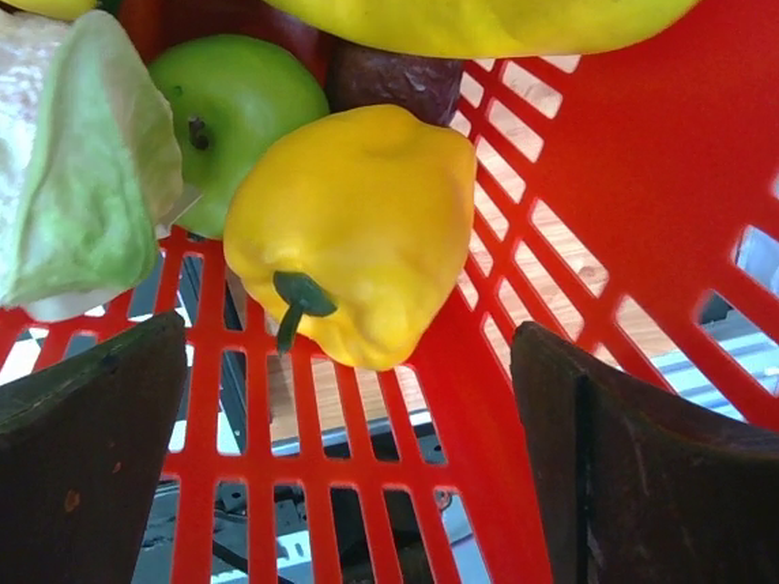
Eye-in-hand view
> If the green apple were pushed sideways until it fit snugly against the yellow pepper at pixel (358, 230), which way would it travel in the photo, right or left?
Right
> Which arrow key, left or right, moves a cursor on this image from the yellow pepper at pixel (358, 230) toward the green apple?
Left
